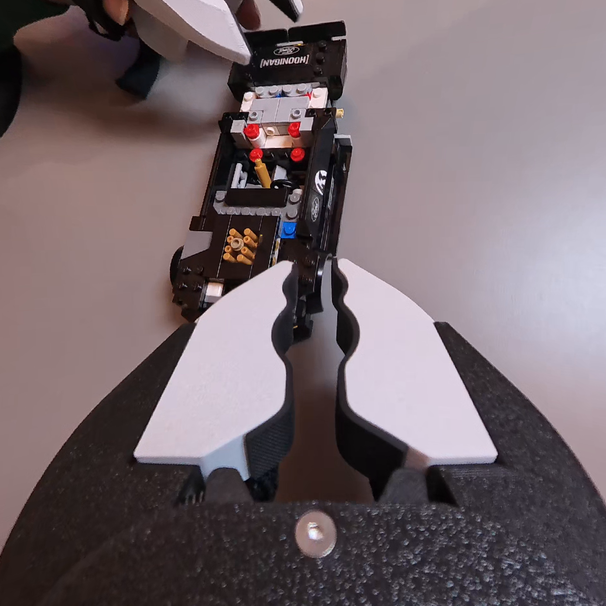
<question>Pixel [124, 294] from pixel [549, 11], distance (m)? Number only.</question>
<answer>0.284</answer>
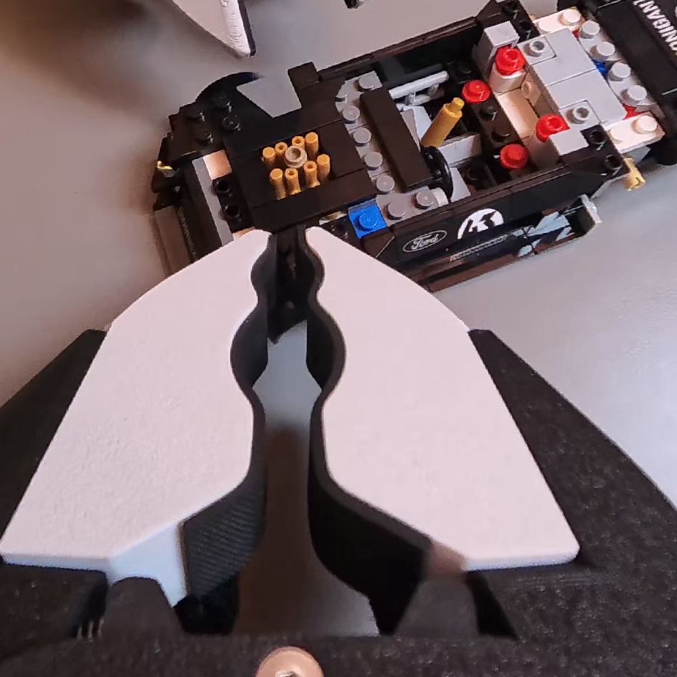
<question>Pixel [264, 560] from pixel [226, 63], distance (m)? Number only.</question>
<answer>0.157</answer>
